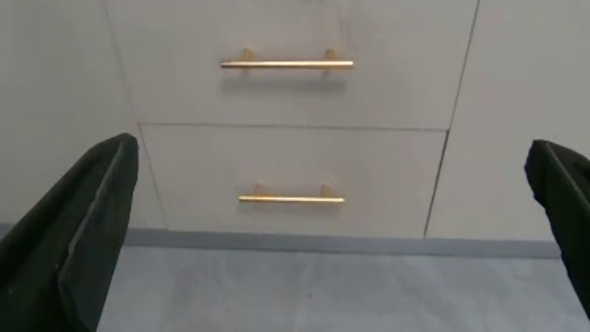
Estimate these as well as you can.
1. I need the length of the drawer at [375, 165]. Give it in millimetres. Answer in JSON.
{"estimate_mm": 405}
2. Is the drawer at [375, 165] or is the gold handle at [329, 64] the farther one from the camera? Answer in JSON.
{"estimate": "drawer"}
